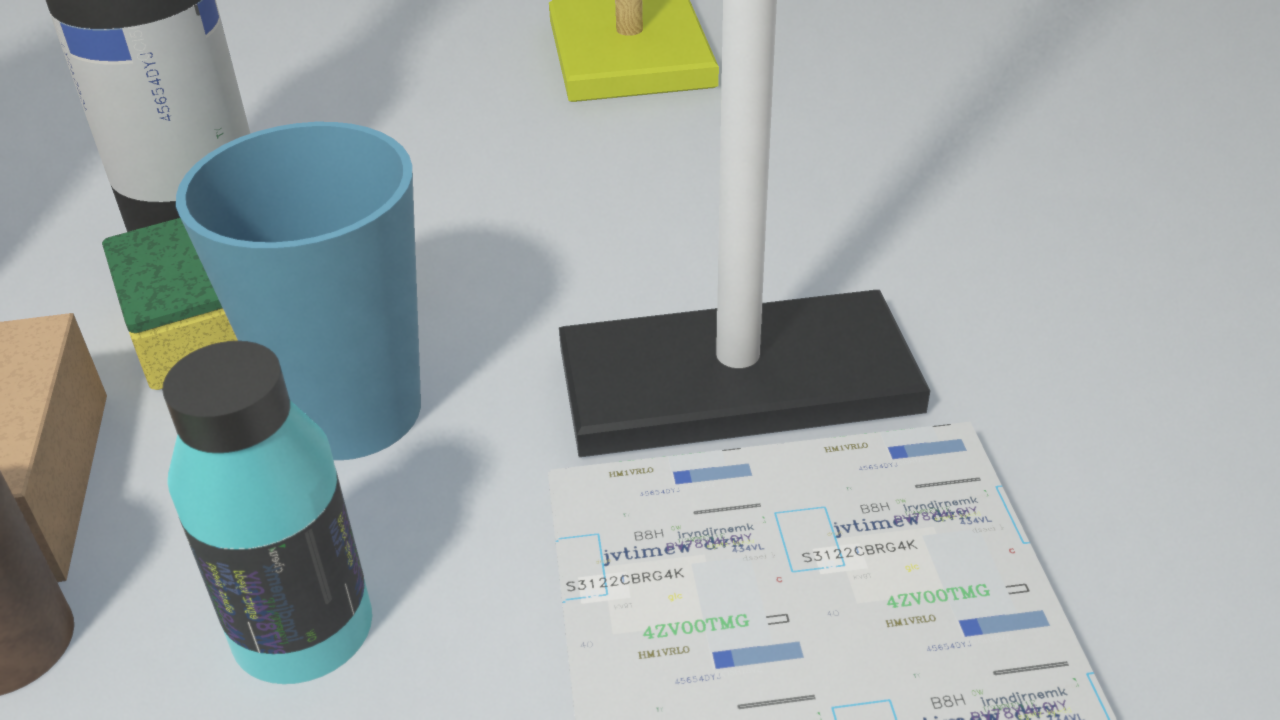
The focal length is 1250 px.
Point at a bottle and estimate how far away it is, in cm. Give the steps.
Location: (264, 515)
Edges: (186, 537), (339, 486)
Span in pixels = sqrt((339 - 186)^2 + (537 - 486)^2) = 161 px
True span ≈ 4.2 cm
Depth = focal length * true span / span in pixels = 1250 * 4.2 / 161 = 32.6 cm
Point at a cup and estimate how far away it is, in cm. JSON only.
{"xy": [322, 283], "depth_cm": 38.8}
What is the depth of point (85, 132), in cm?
63.1
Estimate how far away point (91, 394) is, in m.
0.459
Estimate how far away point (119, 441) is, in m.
0.459
